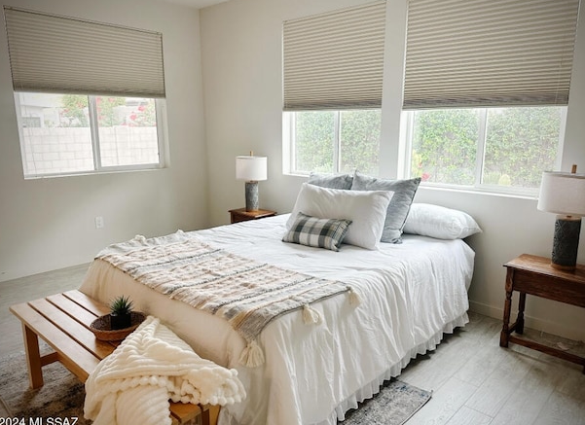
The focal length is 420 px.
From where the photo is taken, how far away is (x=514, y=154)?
2997 millimetres

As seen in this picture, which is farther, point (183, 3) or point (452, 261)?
point (183, 3)

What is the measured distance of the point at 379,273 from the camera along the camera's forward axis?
2.28 metres

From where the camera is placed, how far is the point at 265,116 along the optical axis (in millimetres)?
4477

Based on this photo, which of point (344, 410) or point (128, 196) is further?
point (128, 196)

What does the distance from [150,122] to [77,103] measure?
0.80 m

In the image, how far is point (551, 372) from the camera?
242cm

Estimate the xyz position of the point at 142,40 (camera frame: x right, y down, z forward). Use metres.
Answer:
(-1.60, -1.84, 4.54)

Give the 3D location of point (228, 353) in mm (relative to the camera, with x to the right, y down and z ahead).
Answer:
(-258, 568, 1693)

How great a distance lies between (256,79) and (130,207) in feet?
6.43

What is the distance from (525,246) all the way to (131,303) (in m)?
2.57

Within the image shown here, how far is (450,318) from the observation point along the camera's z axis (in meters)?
2.74

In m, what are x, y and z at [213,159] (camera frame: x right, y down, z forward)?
(-0.97, -0.65, 5.20)

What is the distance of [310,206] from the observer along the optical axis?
2999mm

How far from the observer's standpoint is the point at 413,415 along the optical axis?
204cm

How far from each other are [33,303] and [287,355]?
1597 mm

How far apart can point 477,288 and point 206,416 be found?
2.38 meters

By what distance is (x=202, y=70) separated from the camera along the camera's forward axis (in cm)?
509

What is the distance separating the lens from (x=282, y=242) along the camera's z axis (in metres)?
2.93

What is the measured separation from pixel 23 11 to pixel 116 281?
9.55ft

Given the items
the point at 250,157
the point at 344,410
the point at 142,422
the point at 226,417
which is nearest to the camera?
the point at 142,422

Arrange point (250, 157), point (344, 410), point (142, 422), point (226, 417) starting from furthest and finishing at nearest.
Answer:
1. point (250, 157)
2. point (344, 410)
3. point (226, 417)
4. point (142, 422)

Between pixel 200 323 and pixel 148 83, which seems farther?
pixel 148 83
